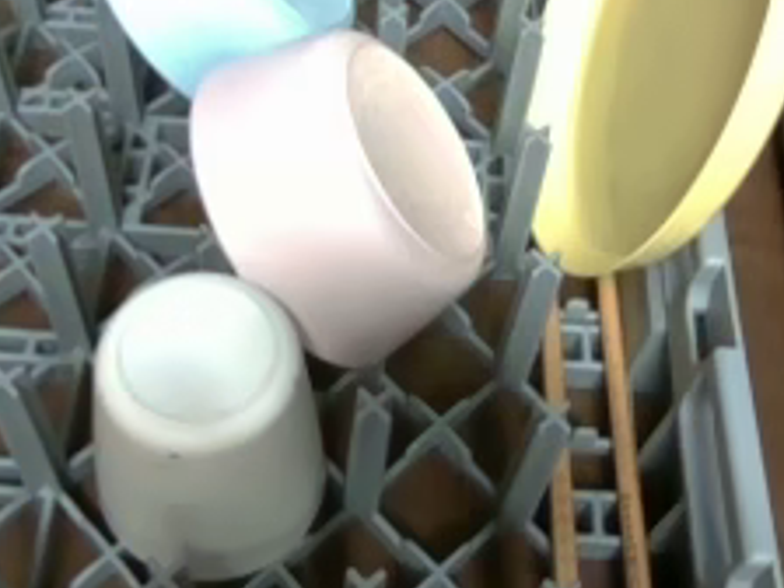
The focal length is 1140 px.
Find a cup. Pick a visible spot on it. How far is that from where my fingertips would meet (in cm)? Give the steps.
Where the fingertips would meet: pixel (410, 586), depth ≈ 9.5 cm
Cup: pixel (337, 187), depth ≈ 34.9 cm
Ahead = object depth − fingertip depth = 34.9 − 9.5 = 25.4 cm
Right of the fingertips ≈ -2.5 cm
Down from the fingertips ≈ -3.3 cm
Straight-line distance = √(ahead² + right² + down²) = √(25.4² + (-2.5)² + (-3.3)²) = 25.7 cm
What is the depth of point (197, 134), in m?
0.36
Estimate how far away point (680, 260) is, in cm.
40.2
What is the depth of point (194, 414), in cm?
30.9
